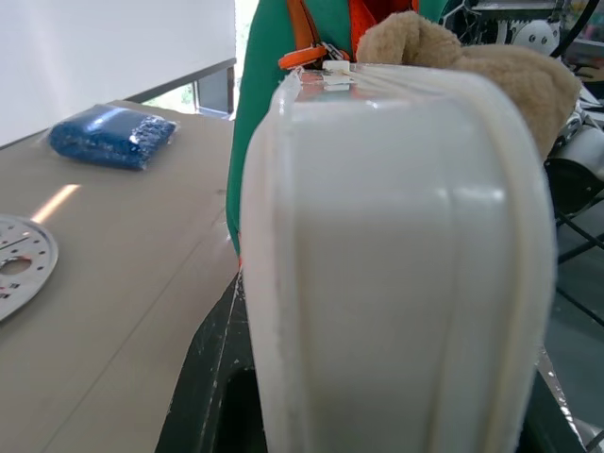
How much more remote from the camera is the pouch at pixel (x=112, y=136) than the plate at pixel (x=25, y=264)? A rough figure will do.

17 cm

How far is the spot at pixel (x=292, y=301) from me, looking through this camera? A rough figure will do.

6 cm

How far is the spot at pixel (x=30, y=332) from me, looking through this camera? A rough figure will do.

33 cm

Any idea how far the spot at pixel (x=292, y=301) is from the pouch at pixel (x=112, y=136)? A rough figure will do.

61 cm

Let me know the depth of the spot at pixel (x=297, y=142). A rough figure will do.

7 cm

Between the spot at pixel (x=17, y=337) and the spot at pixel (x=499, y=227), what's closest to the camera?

The spot at pixel (x=499, y=227)

